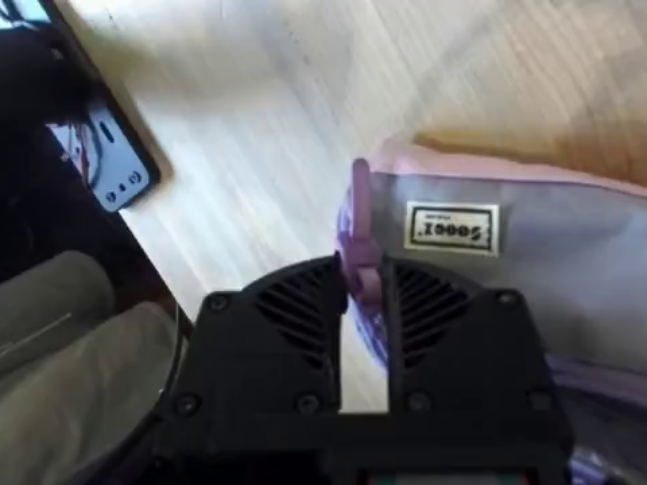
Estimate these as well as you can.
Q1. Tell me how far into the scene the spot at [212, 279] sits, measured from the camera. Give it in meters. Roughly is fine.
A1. approx. 0.38 meters

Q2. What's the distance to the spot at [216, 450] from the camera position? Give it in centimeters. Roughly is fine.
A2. approx. 11 centimeters

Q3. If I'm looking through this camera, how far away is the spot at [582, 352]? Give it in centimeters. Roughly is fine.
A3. approx. 18 centimeters

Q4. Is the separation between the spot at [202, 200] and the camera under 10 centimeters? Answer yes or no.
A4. no

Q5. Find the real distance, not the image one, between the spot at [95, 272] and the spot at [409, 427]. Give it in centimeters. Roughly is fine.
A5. approx. 139 centimeters

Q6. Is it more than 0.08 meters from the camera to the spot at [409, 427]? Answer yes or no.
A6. yes

